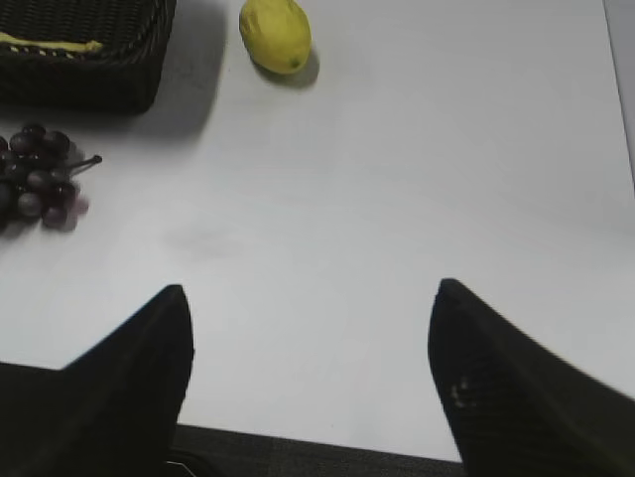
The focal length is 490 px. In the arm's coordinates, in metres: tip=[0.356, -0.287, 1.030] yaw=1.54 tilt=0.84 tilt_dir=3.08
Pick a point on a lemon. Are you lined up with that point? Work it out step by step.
Lemon: at (275, 35)
Where the gripper would land, going straight down: (296, 395)
Error right in the image ≈ -0.019 m
Error up in the image ≈ 0.288 m
Image right, in the arm's axes = (cos(yaw), sin(yaw)) = (cos(1.54), sin(1.54)) = (0.031, 1.000)
Image up, in the arm's axes = (-sin(yaw), cos(yaw)) = (-1.000, 0.031)
Move = error right * image right + error up * image up = -0.019 * (0.031, 1.000) + 0.288 * (-1.000, 0.031) = (-0.289, -0.010) m
Goal = tip + move = (0.356, -0.287) + (-0.289, -0.010) = (0.067, -0.297) m
Length of the move = sqrt((-0.289)^2 + (-0.010)^2) = 0.289 m
Lined up (within 0.02 m)? 0.289 >= 0.02, so no
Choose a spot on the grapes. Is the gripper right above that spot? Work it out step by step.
Grapes: at (39, 184)
Where the gripper would land, going straight down: (296, 395)
Error right in the image ≈ -0.190 m
Error up in the image ≈ 0.147 m
Image right, in the arm's axes = (cos(yaw), sin(yaw)) = (cos(1.54), sin(1.54)) = (0.031, 1.000)
Image up, in the arm's axes = (-sin(yaw), cos(yaw)) = (-1.000, 0.031)
Move = error right * image right + error up * image up = -0.190 * (0.031, 1.000) + 0.147 * (-1.000, 0.031) = (-0.153, -0.185) m
Goal = tip + move = (0.356, -0.287) + (-0.153, -0.185) = (0.203, -0.472) m
Length of the move = sqrt((-0.153)^2 + (-0.185)^2) = 0.240 m
Lined up (within 0.02 m)? 0.240 >= 0.02, so no
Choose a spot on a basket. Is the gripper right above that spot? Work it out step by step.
Basket: at (83, 79)
Where the gripper would land, going straight down: (296, 395)
Error right in the image ≈ -0.158 m
Error up in the image ≈ 0.216 m
Image right, in the arm's axes = (cos(yaw), sin(yaw)) = (cos(1.54), sin(1.54)) = (0.031, 1.000)
Image up, in the arm's axes = (-sin(yaw), cos(yaw)) = (-1.000, 0.031)
Move = error right * image right + error up * image up = -0.158 * (0.031, 1.000) + 0.216 * (-1.000, 0.031) = (-0.221, -0.151) m
Goal = tip + move = (0.356, -0.287) + (-0.221, -0.151) = (0.135, -0.438) m
Length of the move = sqrt((-0.221)^2 + (-0.151)^2) = 0.268 m
Lined up (within 0.02 m)? 0.268 >= 0.02, so no
